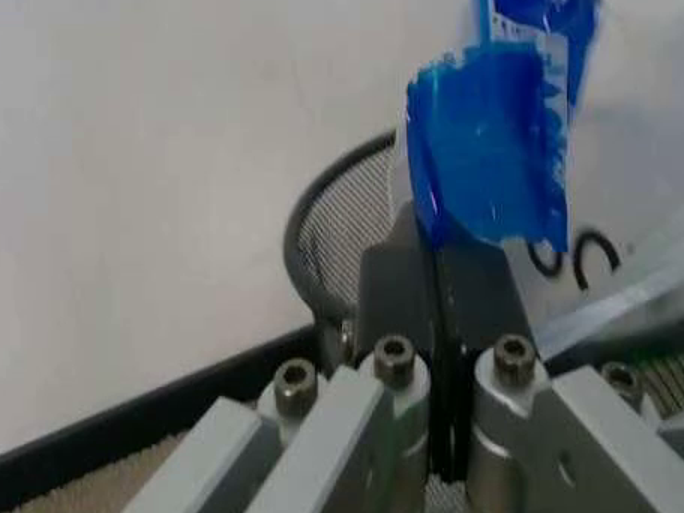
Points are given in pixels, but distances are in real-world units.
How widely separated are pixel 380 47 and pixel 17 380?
45.8cm

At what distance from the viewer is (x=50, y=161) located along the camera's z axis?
0.47 meters

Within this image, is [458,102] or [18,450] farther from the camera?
[18,450]

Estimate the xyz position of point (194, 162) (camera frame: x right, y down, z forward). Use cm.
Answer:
(-15.1, -7.3, 51.0)

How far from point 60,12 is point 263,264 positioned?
264 millimetres

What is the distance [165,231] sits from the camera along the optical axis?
1.708 feet

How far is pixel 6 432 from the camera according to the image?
20.80 inches

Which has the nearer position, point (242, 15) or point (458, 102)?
point (458, 102)

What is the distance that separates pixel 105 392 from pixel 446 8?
0.50 metres

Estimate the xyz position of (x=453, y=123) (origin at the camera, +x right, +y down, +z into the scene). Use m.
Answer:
(0.029, -0.026, 0.123)

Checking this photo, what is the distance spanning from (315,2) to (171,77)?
6.12 inches

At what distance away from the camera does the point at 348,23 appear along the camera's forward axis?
51.9cm

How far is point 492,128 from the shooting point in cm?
12.4

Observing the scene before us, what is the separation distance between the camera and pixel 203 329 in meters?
0.57

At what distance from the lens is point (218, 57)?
48.9 centimetres

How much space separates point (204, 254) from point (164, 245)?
0.04 meters

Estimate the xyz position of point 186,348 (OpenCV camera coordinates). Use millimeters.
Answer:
(-174, 78, 567)

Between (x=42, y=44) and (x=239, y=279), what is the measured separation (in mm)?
250

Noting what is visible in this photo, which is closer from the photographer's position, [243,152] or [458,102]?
[458,102]

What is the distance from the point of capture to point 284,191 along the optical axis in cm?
54.9

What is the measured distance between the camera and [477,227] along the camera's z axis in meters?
0.12
